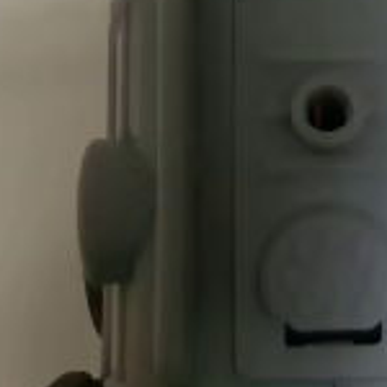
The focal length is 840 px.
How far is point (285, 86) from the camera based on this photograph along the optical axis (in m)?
0.086

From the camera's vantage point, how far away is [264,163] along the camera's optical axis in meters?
0.085

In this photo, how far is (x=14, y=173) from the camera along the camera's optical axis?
0.539 feet

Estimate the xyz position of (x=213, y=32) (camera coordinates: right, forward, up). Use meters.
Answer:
(0.002, 0.088, 0.017)

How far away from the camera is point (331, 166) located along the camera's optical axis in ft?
0.277

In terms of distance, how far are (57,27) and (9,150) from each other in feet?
0.092

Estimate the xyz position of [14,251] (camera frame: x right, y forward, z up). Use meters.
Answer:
(-0.033, 0.159, -0.011)

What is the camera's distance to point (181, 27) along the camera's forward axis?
8.9 centimetres

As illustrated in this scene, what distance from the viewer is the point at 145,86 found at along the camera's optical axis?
0.092 m

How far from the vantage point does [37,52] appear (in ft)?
0.565

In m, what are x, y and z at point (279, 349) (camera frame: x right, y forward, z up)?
(0.009, 0.083, -0.015)

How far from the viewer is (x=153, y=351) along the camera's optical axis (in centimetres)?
8.7

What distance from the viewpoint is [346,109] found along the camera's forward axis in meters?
0.085
